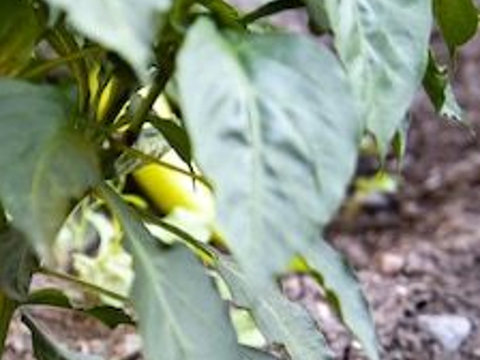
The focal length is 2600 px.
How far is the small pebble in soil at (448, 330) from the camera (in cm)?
114.8
